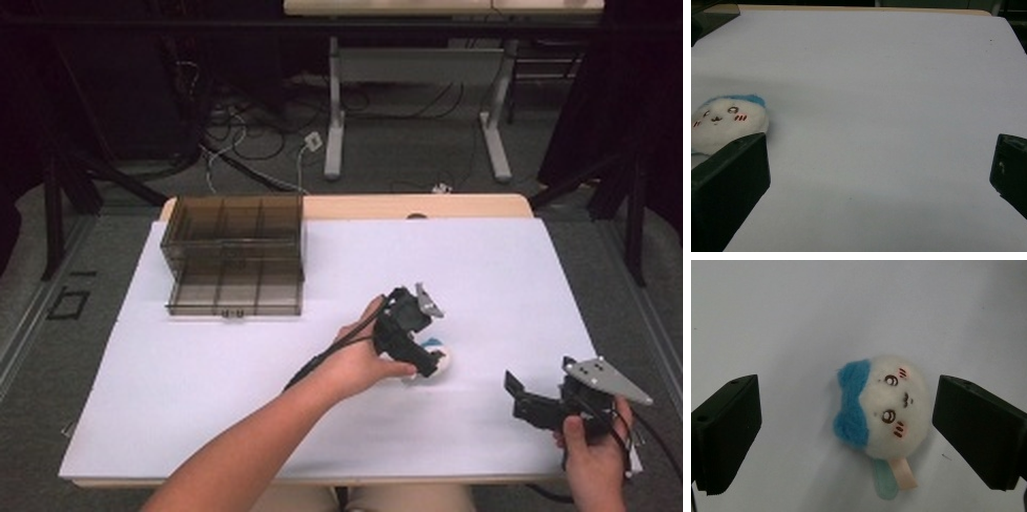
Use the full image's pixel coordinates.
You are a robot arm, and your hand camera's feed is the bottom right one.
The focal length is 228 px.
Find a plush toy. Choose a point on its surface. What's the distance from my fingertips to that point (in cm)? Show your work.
Where the fingertips would meet: at (853, 399), depth ≈ 11.2 cm
Plush toy: at (883, 406), depth ≈ 11.9 cm
Forward = object depth - fingertip depth = 11.9 - 11.2 = 0.7 cm
Right of the fingertips ≈ 1.7 cm
Down from the fingertips ≈ 0.4 cm
Distance = √(forward² + right² + down²) = √(0.7² + 1.7² + 0.4²) = 1.9 cm
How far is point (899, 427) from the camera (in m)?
0.12
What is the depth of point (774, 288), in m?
0.20
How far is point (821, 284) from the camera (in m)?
0.19
